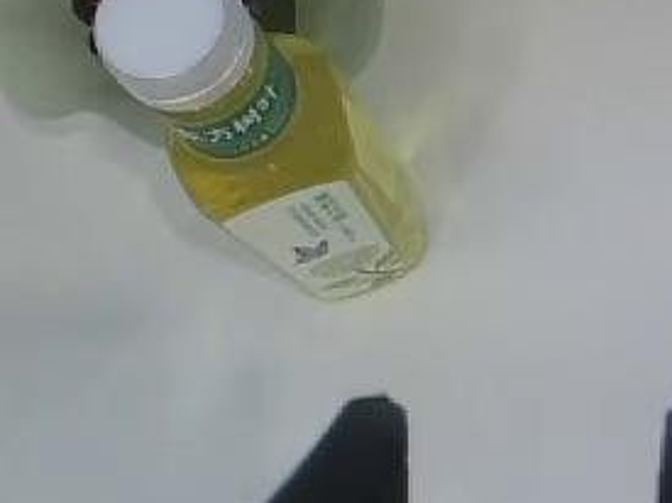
- range to point (343, 465): 10.3 centimetres
- lens-to-point (240, 216) distance: 40.7 centimetres
- point (162, 289) observed depth: 54.2 centimetres
- point (216, 323) z-depth: 53.0 centimetres
- range to point (494, 247): 50.5 centimetres
- distance camera to point (20, 32): 54.9 centimetres
- depth of point (194, 296): 53.7 centimetres
